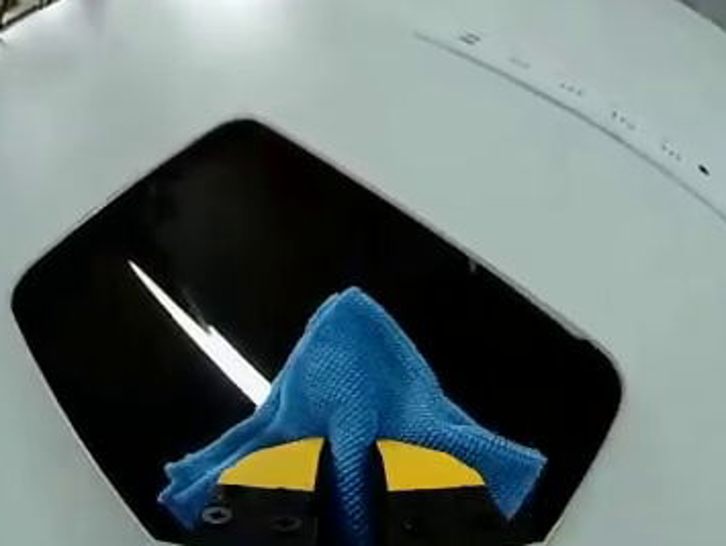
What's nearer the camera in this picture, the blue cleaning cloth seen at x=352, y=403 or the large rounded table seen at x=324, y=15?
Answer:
the blue cleaning cloth
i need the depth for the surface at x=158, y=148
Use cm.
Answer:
22.0cm
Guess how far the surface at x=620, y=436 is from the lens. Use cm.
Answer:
14.8cm
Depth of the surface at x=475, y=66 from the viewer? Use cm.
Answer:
28.4cm
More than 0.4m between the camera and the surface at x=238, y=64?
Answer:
no
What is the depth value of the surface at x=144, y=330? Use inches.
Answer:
6.2in
